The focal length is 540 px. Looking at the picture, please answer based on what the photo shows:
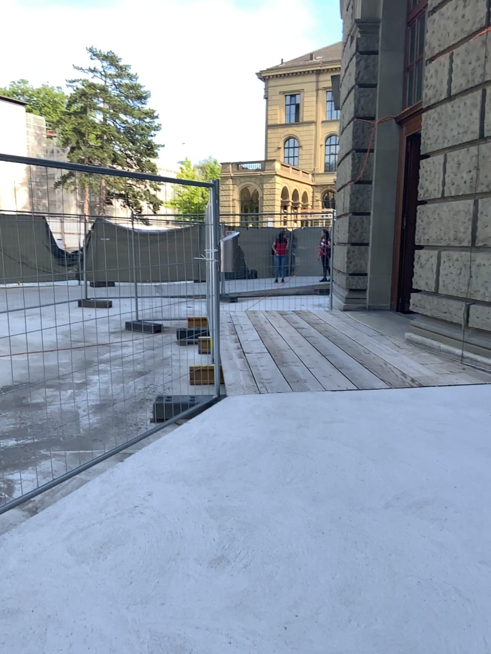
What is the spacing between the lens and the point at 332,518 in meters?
2.69

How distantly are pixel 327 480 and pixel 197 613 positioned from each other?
1.20m

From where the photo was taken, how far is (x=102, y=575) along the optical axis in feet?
7.63

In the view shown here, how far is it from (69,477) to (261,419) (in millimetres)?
1395

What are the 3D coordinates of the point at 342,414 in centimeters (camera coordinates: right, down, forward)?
(74, 71, 408)

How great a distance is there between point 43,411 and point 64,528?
1983mm

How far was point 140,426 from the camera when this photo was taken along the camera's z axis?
14.6 ft

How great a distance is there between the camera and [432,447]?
348cm

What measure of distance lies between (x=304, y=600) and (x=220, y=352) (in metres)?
2.68

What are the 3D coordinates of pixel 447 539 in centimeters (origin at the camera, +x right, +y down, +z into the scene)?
(94, 101, 252)

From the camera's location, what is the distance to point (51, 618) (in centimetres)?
209

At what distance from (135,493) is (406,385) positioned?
2738mm

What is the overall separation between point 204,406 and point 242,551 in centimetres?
226

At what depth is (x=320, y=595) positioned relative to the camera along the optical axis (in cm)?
217

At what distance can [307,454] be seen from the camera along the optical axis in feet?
11.2

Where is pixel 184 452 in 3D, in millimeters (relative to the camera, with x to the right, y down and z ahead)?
(-389, 853, 3504)

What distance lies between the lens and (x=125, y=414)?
4.59 m

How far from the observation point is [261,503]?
112 inches
